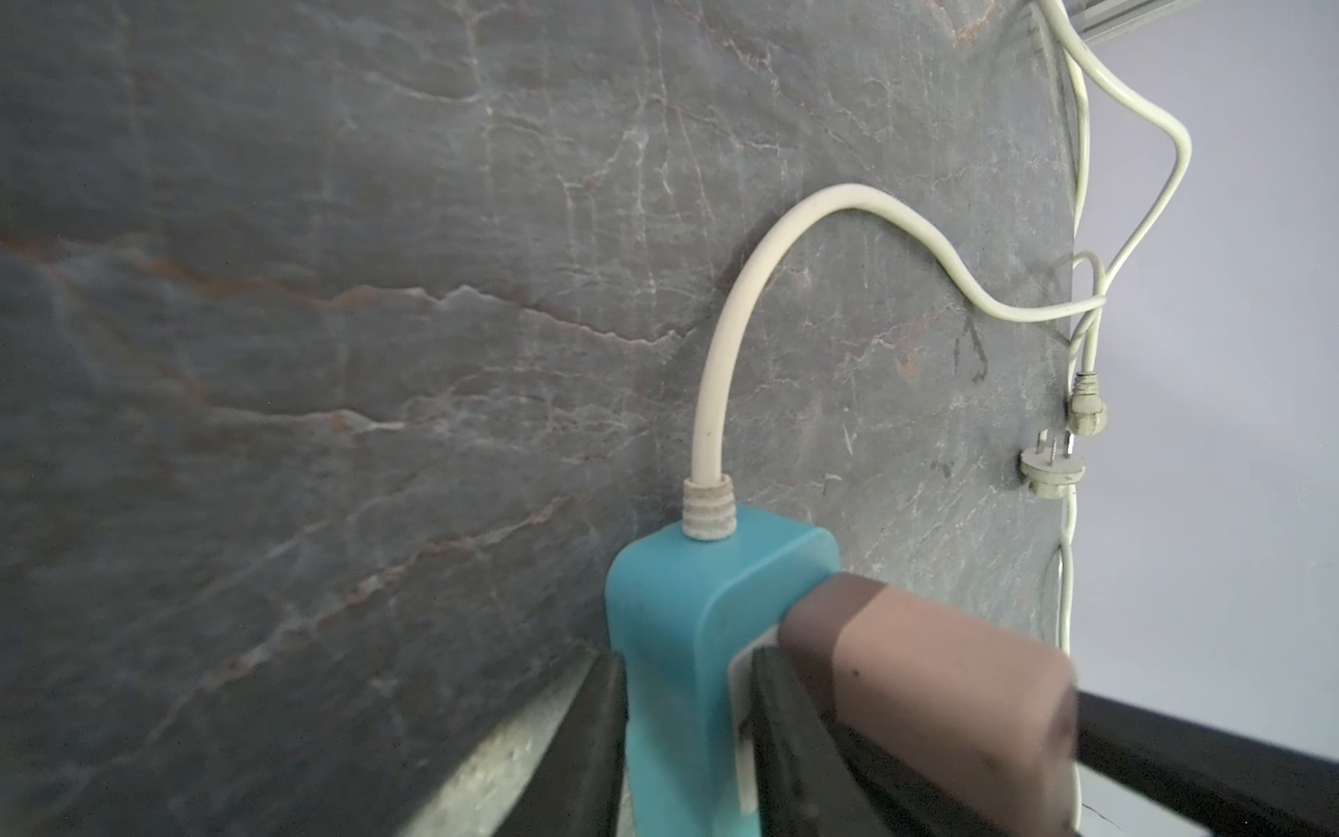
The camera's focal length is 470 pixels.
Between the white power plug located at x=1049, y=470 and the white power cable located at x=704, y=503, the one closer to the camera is the white power cable.
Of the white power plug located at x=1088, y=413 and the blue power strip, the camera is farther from the white power plug.
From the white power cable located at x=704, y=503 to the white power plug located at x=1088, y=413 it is forty-three centimetres.
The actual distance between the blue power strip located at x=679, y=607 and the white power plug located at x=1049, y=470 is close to thirty-one centimetres.
